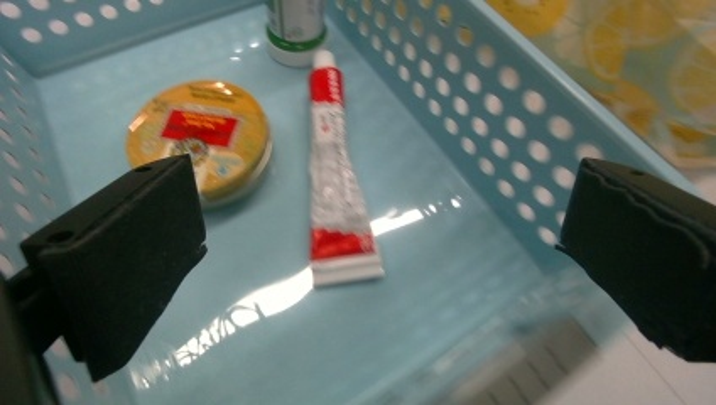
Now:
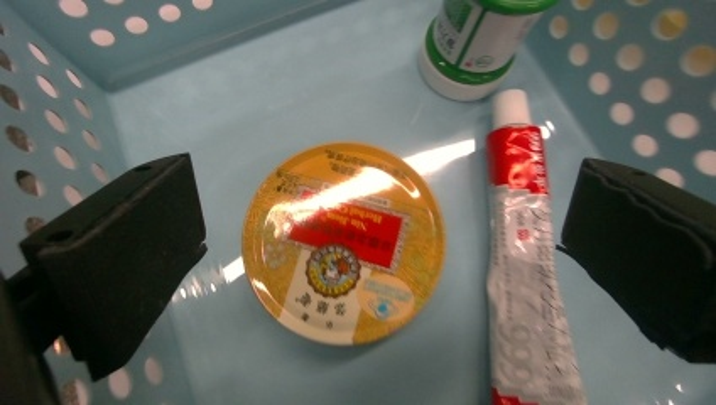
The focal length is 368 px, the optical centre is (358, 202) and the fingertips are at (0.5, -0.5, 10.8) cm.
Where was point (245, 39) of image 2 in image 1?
[145, 42]
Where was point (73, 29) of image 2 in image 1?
[10, 28]
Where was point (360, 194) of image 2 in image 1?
[210, 109]
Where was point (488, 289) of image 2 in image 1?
[309, 169]
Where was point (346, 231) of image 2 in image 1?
[200, 130]
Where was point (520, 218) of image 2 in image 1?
[323, 118]
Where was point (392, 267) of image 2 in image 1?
[230, 147]
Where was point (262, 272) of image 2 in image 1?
[139, 157]
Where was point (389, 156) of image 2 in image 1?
[231, 86]
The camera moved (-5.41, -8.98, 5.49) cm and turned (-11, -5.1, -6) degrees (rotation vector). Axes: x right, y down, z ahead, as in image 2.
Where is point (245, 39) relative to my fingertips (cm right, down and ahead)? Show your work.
Match in image 1: (145, 42)
Lens distortion: small
With the camera's turn undone = (145, 42) rotated by (11, 5.1, 6) degrees = (188, -63)
Shift in y = -63 - 39 = -102 px
Pixels from centre = -63 - 202 = -265 px
Depth = (focal length * move down - pixels from centre * move ahead) / shift = (368 * (-8.98) - (-265) * 5.49) / (-102) = (-3304.64 - (-1454.85)) / (-102) = -1849.79 / (-102) = 18.1 cm
Right of the camera = (x - centre x) * depth / focal length = (245 - 358) * 18.1 / 368 = -5.6 cm
Down from the camera = (y - centre y) * depth / focal length = (39 - 202) * 18.1 / 368 = -8.0 cm
From the fingertips = (right, down, depth) - fingertips = (-5.6, -8.0, 18.1) - (0.5, -0.5, 10.8) = (-6.1, -7.5, 7.3) cm
Between the fingers? no
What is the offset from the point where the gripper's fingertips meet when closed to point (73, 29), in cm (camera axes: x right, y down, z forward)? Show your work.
Match in image 1: (10, 28)
Lens distortion: small
With the camera's turn undone = (10, 28) rotated by (11, 5.1, 6) degrees = (54, -87)
Shift in y = -87 - 29 = -116 px
Pixels from centre = -87 - 202 = -289 px
Depth = (focal length * move down - pixels from centre * move ahead) / shift = (368 * (-8.98) - (-289) * 5.49) / (-116) = (-3304.64 - (-1586.61)) / (-116) = -1718.03 / (-116) = 14.8 cm
Right of the camera = (x - centre x) * depth / focal length = (73 - 358) * 14.8 / 368 = -11.5 cm
Down from the camera = (y - centre y) * depth / focal length = (29 - 202) * 14.8 / 368 = -7.0 cm
From the fingertips = (right, down, depth) - fingertips = (-11.5, -7.0, 14.8) - (0.5, -0.5, 10.8) = (-12.0, -6.5, 4.0) cm
Between the fingers? no
